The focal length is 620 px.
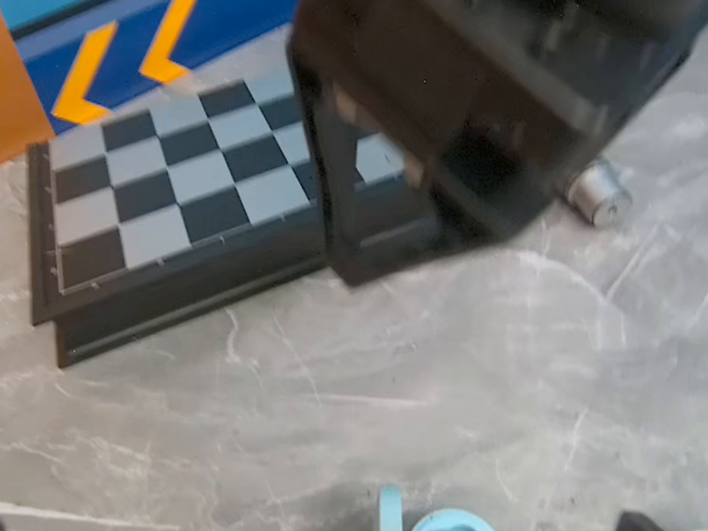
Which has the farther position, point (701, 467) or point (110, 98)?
point (110, 98)

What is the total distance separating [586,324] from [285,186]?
179 millimetres

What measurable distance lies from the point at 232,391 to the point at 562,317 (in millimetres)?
178

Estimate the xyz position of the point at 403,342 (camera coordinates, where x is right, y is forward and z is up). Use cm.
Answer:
(2.4, 33.7, -3.7)

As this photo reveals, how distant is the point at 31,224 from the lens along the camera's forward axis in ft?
1.17

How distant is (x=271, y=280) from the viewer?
36.2 cm

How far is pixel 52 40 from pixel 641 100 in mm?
478

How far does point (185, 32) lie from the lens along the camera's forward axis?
53.9cm

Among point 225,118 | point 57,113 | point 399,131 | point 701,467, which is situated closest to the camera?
point 399,131

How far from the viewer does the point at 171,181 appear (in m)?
0.38

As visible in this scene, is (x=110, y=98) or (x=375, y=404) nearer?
(x=375, y=404)

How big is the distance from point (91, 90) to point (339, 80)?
1.493 feet

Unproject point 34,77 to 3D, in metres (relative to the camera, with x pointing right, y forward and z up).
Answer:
(-0.260, 0.471, 0.143)

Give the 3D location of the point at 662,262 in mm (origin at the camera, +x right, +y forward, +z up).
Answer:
(170, 360, 4)

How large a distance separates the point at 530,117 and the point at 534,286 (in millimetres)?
262

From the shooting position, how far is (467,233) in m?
0.13

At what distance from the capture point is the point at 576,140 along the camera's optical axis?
4.04 inches

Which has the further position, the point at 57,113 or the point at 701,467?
the point at 57,113

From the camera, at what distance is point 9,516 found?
0.29 meters

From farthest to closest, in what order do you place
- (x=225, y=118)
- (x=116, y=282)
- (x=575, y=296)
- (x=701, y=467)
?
(x=225, y=118), (x=575, y=296), (x=116, y=282), (x=701, y=467)

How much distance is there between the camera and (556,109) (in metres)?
0.10

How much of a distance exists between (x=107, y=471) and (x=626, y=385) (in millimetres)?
252

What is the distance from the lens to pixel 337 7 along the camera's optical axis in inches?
4.69
